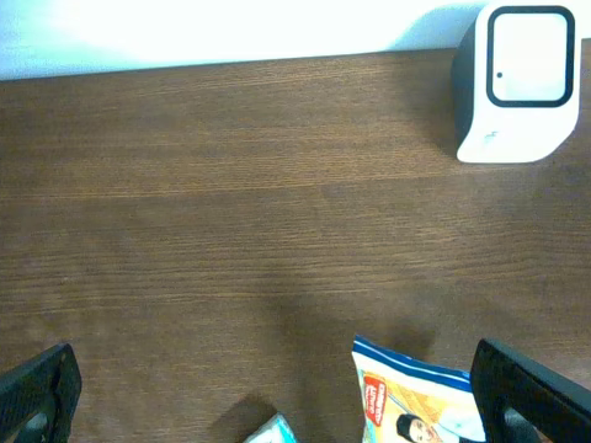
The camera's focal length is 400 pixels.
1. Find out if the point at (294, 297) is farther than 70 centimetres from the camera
No
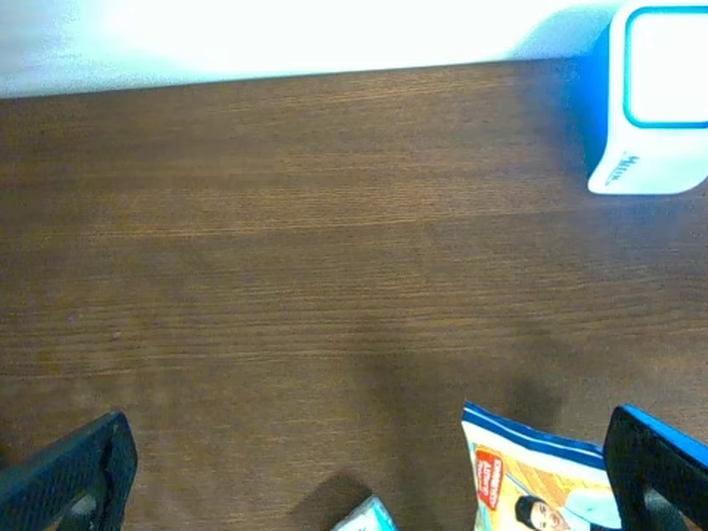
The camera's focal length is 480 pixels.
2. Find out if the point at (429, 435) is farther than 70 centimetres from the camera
No
